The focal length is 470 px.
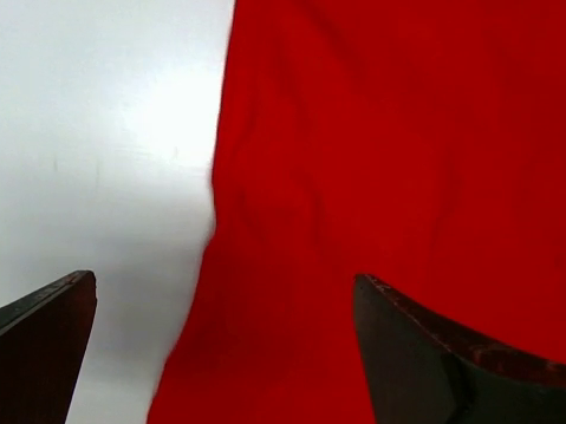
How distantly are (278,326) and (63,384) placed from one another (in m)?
0.179

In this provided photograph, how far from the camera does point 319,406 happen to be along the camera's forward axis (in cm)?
29.6

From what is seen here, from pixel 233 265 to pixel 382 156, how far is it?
112 mm

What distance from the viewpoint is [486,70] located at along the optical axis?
29.9 centimetres

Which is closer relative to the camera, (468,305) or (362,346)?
(362,346)

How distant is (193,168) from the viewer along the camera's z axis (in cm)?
27.3

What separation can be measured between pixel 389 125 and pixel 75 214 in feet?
0.641

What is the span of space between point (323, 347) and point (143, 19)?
224 millimetres

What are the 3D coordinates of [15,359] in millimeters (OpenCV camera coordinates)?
(-57, 32, 93)

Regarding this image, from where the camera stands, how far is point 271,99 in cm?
27.5

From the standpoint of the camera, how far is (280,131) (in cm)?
27.8

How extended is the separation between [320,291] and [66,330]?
0.622 ft

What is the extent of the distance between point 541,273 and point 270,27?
0.770 feet

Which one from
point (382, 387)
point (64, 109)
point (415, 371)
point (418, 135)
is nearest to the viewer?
point (415, 371)

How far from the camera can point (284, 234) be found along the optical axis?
28.4 centimetres

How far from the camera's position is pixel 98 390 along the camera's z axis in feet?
0.895

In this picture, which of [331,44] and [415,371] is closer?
[415,371]

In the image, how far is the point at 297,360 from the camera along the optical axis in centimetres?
29.0

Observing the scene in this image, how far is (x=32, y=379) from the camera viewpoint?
0.100 m

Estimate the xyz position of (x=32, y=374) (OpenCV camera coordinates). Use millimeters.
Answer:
(-58, 38, 100)

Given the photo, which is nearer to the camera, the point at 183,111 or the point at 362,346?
the point at 362,346

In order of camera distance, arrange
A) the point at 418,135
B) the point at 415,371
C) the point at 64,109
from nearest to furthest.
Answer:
the point at 415,371, the point at 64,109, the point at 418,135

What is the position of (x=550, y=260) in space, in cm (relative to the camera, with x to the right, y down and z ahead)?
(17.4, 3.2, 31.8)
